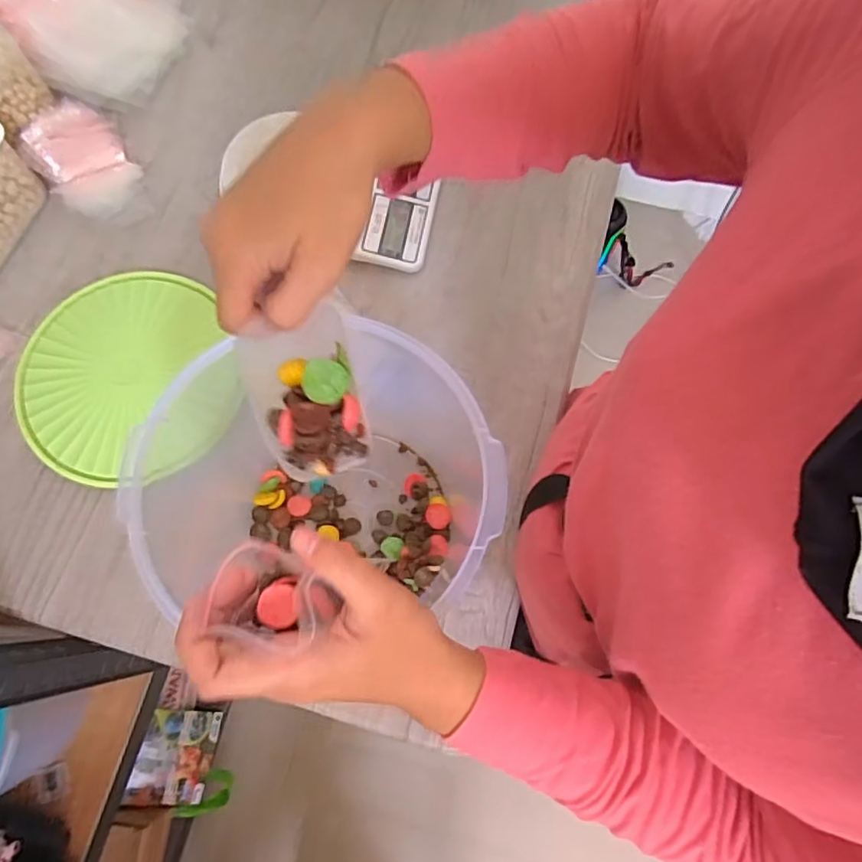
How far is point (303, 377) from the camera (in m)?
0.27
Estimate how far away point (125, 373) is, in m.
0.53
